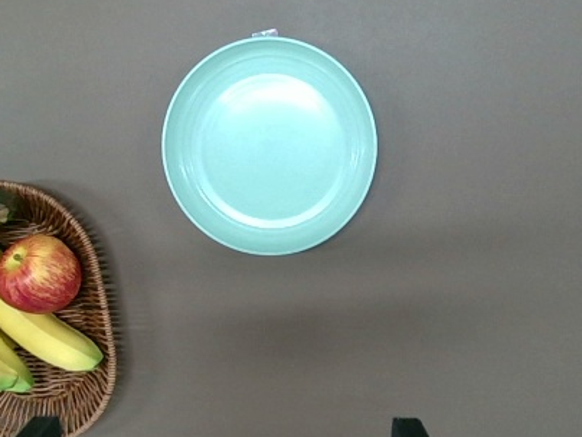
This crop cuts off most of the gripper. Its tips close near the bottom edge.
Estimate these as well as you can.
<question>how far to strafe and how far to raise or lower to aim at the plate seen at [270, 136]
A: right 2 centimetres, then down 11 centimetres
B: right 2 centimetres, then up 11 centimetres</question>
<answer>B: right 2 centimetres, then up 11 centimetres</answer>
<question>Is the apple found on the right side of the jaws from the camera's view?
A: Yes
B: No</question>
<answer>B: No</answer>
<question>tcp to the plate seen at [270, 136] along the approach axis, how far
A: 37 centimetres
B: 19 centimetres
C: 27 centimetres</question>
<answer>A: 37 centimetres</answer>
<question>How far past the fingertips, in the pointing direction, is the apple?
A: 71 centimetres
B: 34 centimetres</question>
<answer>B: 34 centimetres</answer>
